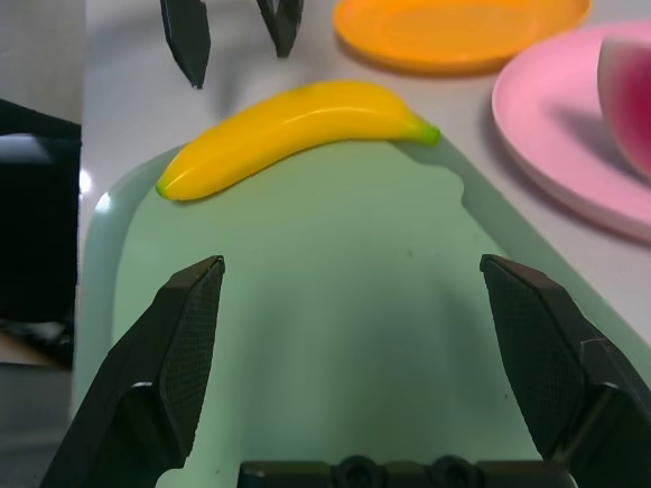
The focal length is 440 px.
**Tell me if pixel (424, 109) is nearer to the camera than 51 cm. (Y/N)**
Y

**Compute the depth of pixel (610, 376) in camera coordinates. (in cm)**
7.5 cm

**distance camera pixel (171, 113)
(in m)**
0.338 m

